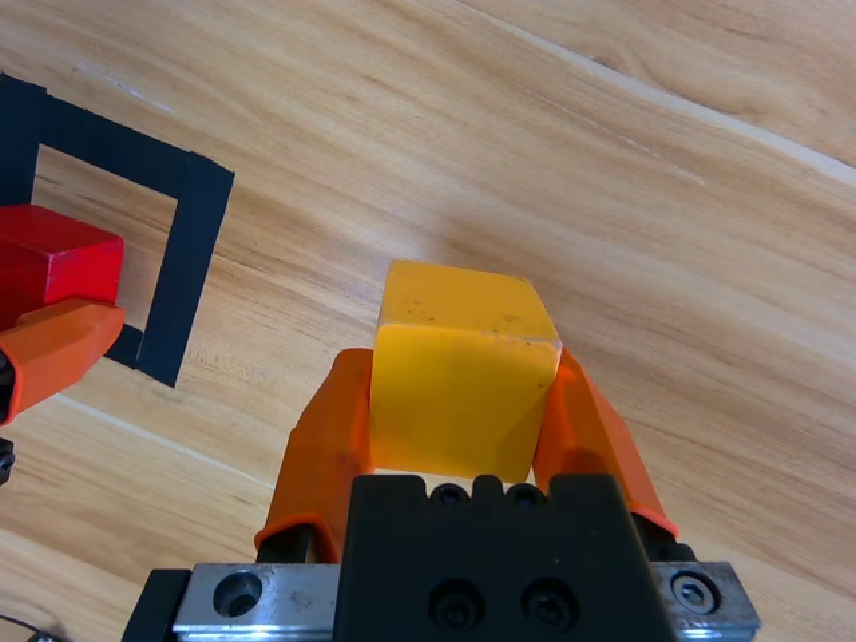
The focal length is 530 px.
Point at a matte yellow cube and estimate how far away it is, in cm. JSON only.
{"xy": [468, 347], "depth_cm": 11.8}
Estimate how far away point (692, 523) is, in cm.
23.0
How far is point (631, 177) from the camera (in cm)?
19.3
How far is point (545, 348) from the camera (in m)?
0.118
